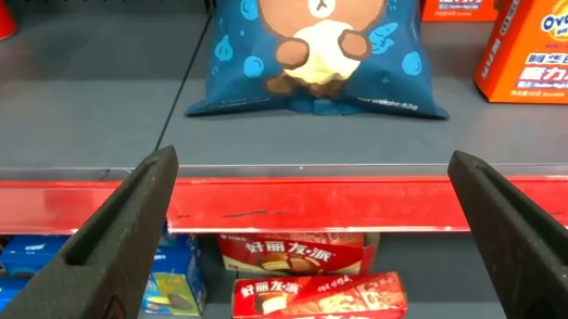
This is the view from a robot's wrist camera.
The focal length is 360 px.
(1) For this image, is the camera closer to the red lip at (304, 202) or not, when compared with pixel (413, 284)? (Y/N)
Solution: Y.
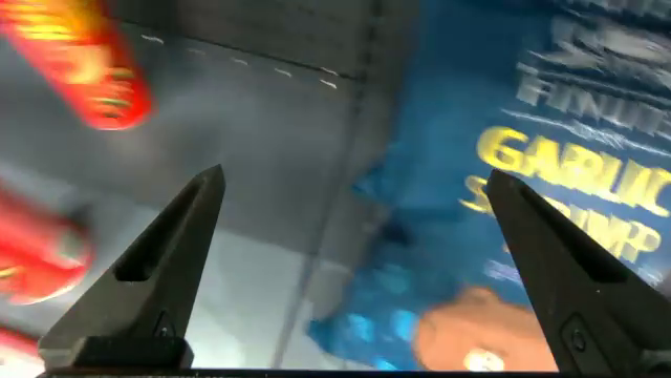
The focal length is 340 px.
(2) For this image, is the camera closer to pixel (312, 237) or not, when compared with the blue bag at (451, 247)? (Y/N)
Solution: N.
